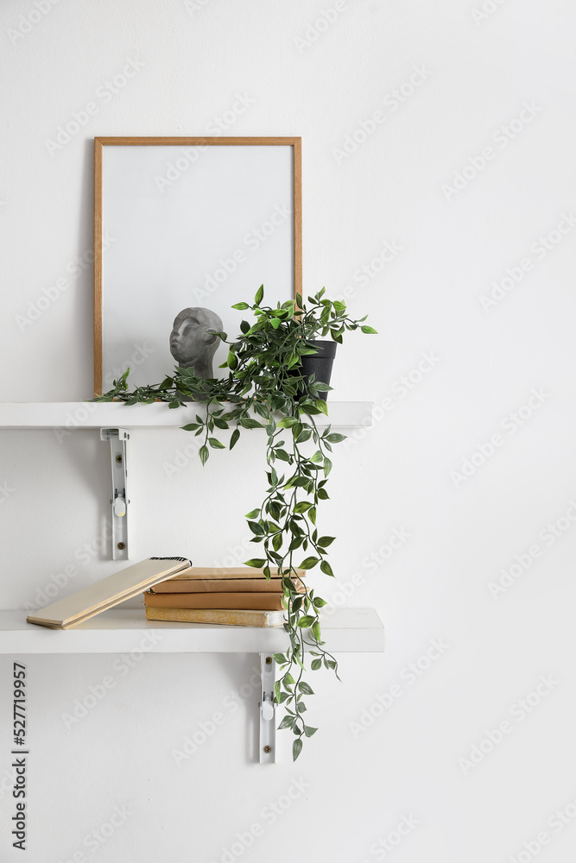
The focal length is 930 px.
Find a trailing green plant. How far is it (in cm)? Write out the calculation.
Pixel: (289, 458)
Opposite edges: (258, 289), (300, 752)
Span in pixels = √((300 − 258)² + (752 − 289)²) = 465 px
True span ≈ 62.8 cm
Depth = focal length × true span / span in pixels = 930 × 62.8 / 465 = 125.6 cm
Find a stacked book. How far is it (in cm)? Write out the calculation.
Pixel: (220, 597)
Opposite edges: (144, 599), (303, 590)
Span in pixels = √((303 − 144)² + (599 − 590)²) = 159 px
True span ≈ 22.1 cm
Depth = focal length × true span / span in pixels = 930 × 22.1 / 159 = 129.3 cm
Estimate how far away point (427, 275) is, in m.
1.442
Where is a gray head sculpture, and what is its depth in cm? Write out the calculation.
Pixel: (195, 340)
Opposite edges: (195, 308), (196, 376)
Span in pixels = √((196 − 195)² + (376 − 308)²) = 68 px
True span ≈ 9.5 cm
Depth = focal length × true span / span in pixels = 930 × 9.5 / 68 = 129.9 cm
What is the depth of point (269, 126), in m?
1.435
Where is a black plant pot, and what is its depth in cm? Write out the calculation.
Pixel: (319, 363)
Opposite edges: (319, 396), (321, 339)
Span in pixels = √((321 − 319)² + (396 − 339)²) = 57 px
True span ≈ 7.8 cm
Depth = focal length × true span / span in pixels = 930 × 7.8 / 57 = 127.3 cm
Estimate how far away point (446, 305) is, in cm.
144.2
